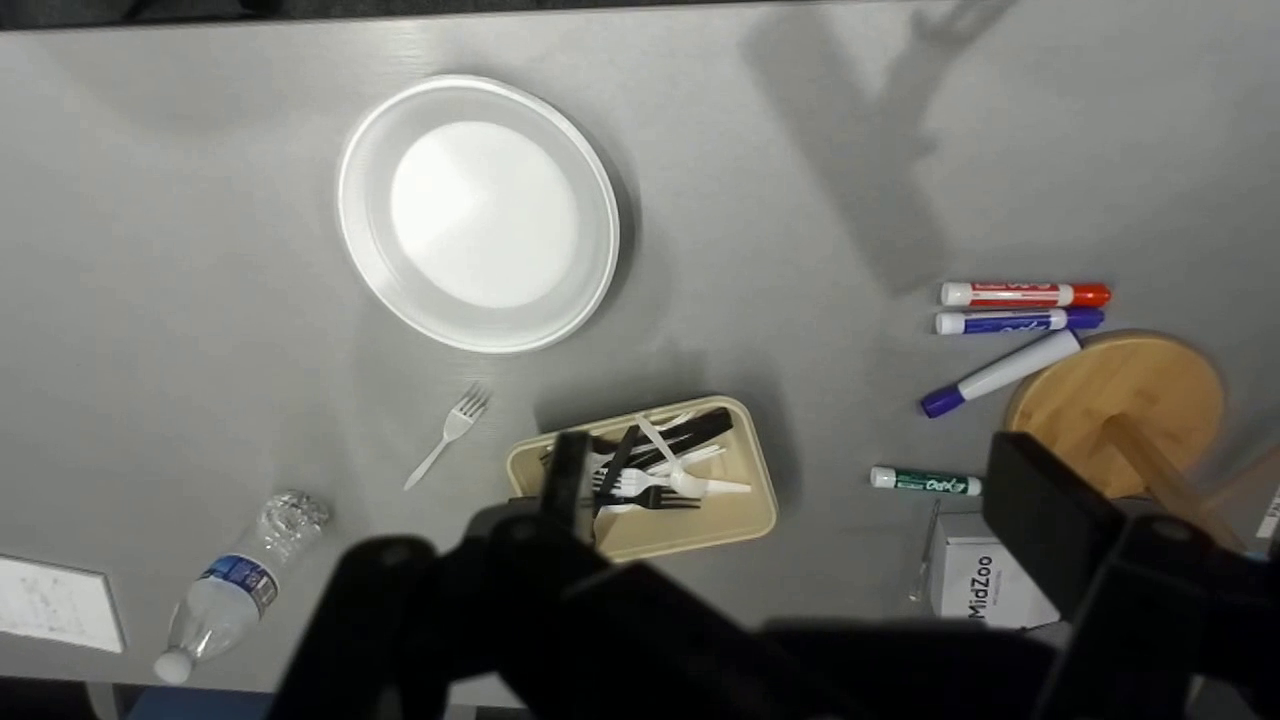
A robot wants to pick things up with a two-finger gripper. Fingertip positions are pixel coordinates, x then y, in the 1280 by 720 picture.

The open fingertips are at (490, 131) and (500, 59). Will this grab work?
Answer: Yes

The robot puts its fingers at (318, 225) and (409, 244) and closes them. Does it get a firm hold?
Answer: No

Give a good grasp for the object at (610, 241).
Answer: [[515, 146], [546, 74]]

